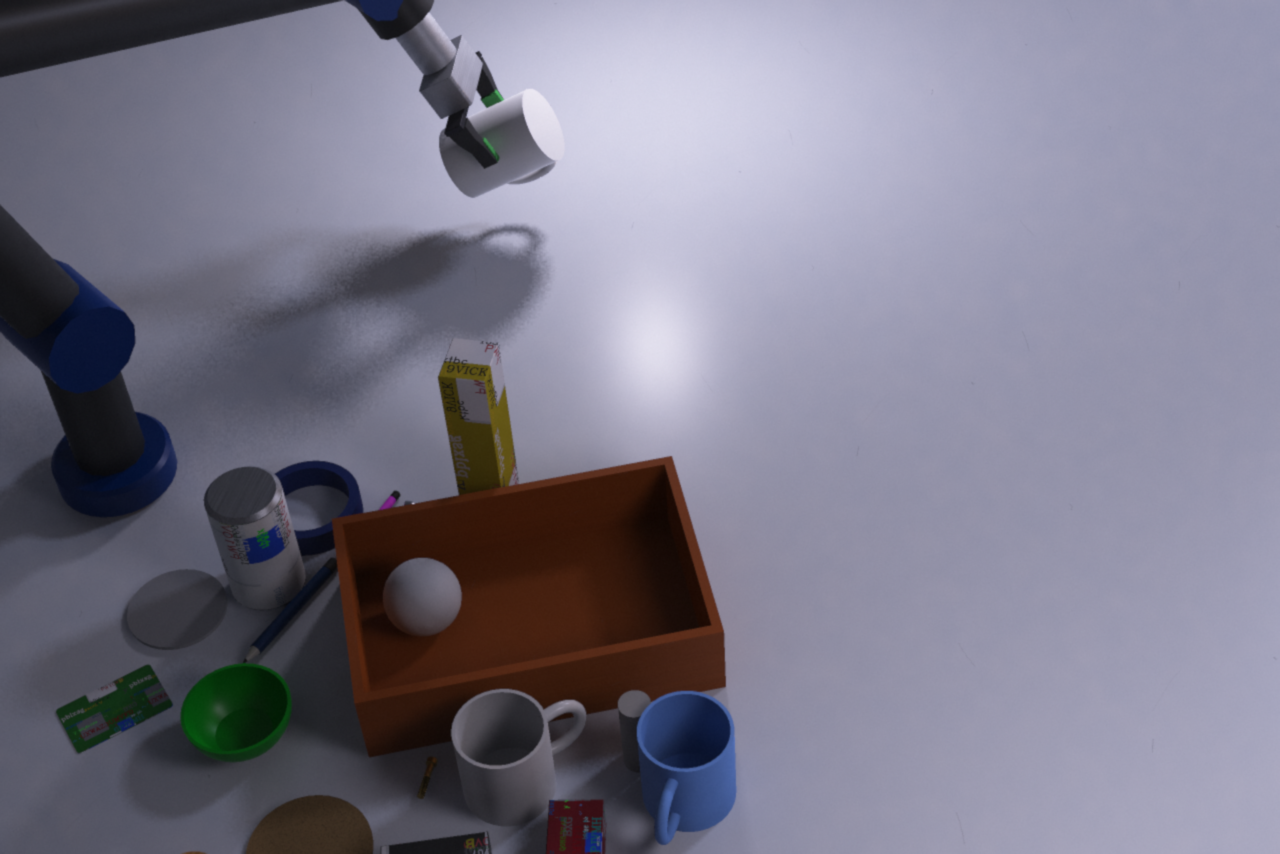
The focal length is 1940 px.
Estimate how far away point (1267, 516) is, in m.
1.72
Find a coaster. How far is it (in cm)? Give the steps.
Position in the image: (177, 609)
Endpoints: (129, 625), (225, 593)
Span in the image = √((225 - 129)² + (625 - 593)²) = 101 px
True span ≈ 8.6 cm
Distance from the camera = focal length × true span / span in the image = 1940 × 8.6 / 101 = 165.2 cm
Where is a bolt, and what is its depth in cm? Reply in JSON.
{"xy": [427, 776], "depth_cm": 156.5}
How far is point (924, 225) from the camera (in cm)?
201.5
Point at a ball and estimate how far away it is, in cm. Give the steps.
Position in the image: (422, 597)
Endpoints: (394, 624), (449, 569)
Span in the image = √((449 - 394)² + (624 - 569)²) = 78 px
True span ≈ 6.5 cm
Distance from the camera = focal length × true span / span in the image = 1940 × 6.5 / 78 = 161.7 cm
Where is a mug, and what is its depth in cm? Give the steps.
Position in the image: (504, 741)
Endpoints: (501, 825), (524, 693)
Span in the image = √((524 - 501)² + (825 - 693)²) = 134 px
True span ≈ 10.5 cm
Distance from the camera = focal length × true span / span in the image = 1940 × 10.5 / 134 = 152.0 cm
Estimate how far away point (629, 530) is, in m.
1.74
